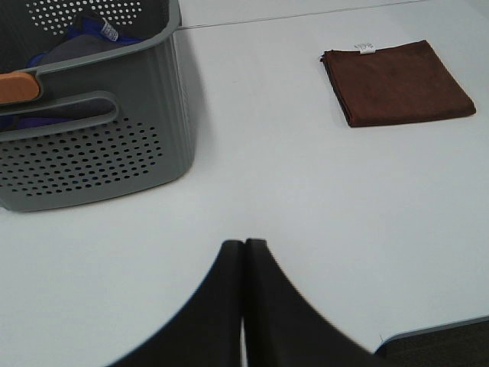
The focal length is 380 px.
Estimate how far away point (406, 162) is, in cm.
46.2
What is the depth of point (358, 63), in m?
0.573
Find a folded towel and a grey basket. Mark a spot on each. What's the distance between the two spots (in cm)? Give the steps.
Folded towel: pixel (397, 83), depth ≈ 54.1 cm
Grey basket: pixel (100, 146), depth ≈ 37.6 cm
Offset in the image plane ≈ 37.5 cm
Depth offset = 54.1 - 37.6 = 16.5 cm
Straight-line distance = √(offset in the image plane² + depth offset²) = √(37.5² + 16.5²) = 41.0 cm
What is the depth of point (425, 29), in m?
0.644
